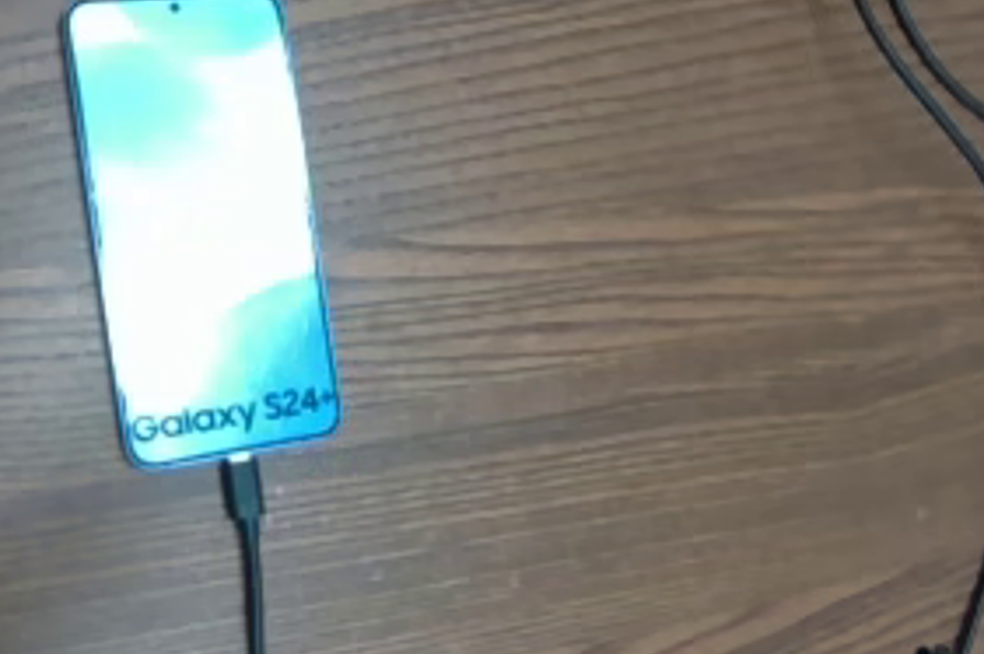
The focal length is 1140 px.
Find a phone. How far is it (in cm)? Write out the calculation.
Location: (183, 64)
Edge pixels: (95, 238), (310, 206)
Span in the image = sqrt((310 - 95)**2 + (238 - 206)**2) = 217 px
Actual span ~ 7.4 cm
Depth = focal length * actual span / span in the image = 1140 * 7.4 / 217 = 38.9 cm
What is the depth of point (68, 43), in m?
0.37
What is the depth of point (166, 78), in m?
0.38
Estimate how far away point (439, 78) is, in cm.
42.4
